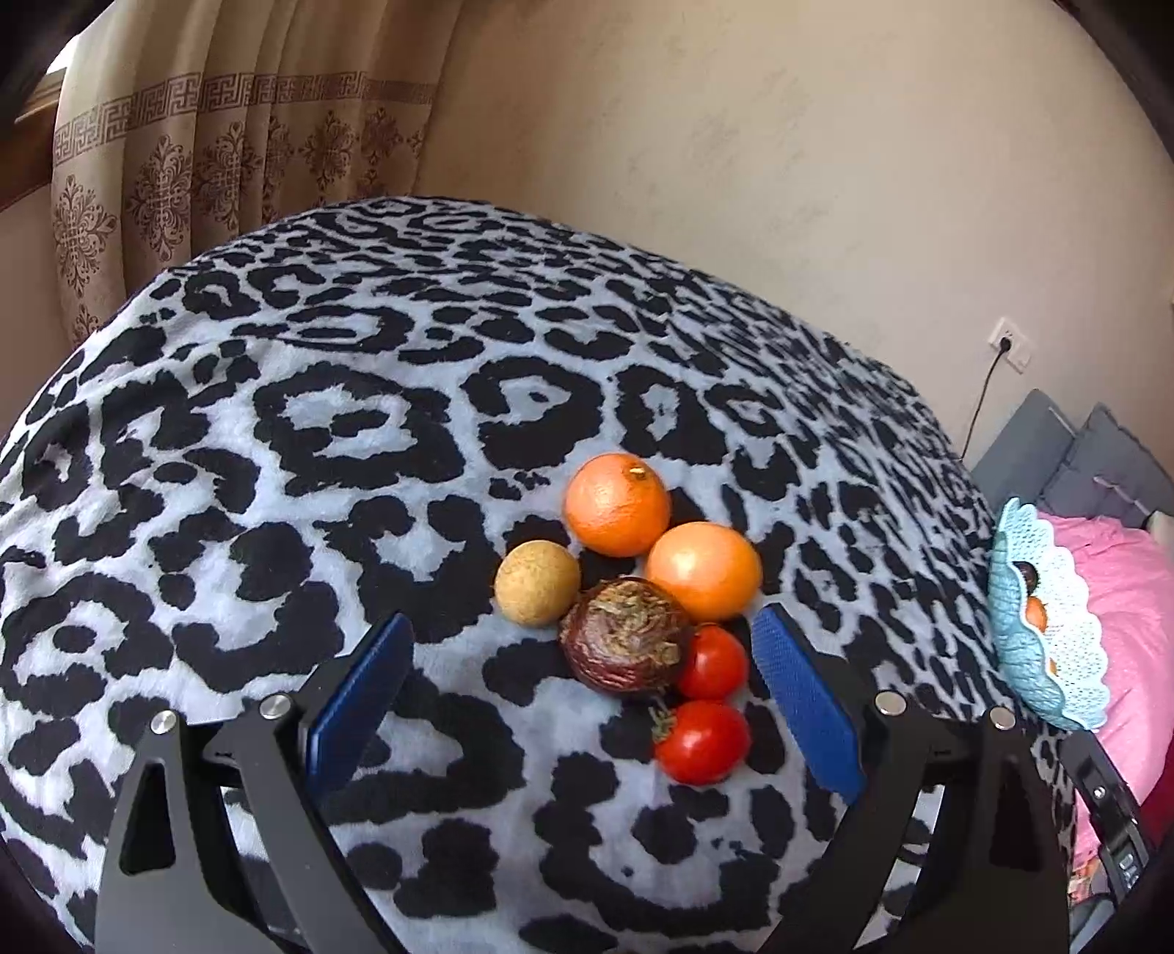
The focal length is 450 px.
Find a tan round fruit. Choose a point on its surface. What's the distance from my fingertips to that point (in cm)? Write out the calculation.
Where the fingertips would meet: at (580, 602), depth ≈ 13.1 cm
Tan round fruit: at (536, 588), depth ≈ 13.3 cm
Ahead = object depth - fingertip depth = 13.3 - 13.1 = 0.2 cm
Right of the fingertips ≈ -1.3 cm
Down from the fingertips ≈ -0.4 cm
Total distance = √(ahead² + right² + down²) = √(0.2² + (-1.3)² + (-0.4)²) = 1.4 cm
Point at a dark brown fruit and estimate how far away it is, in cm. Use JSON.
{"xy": [625, 637], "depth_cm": 12.7}
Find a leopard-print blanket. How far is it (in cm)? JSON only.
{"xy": [315, 432], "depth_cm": 16.4}
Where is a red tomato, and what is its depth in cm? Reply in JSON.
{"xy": [706, 740], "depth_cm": 11.2}
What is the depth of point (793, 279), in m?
0.85
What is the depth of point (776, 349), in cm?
37.5
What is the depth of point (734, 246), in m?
0.84
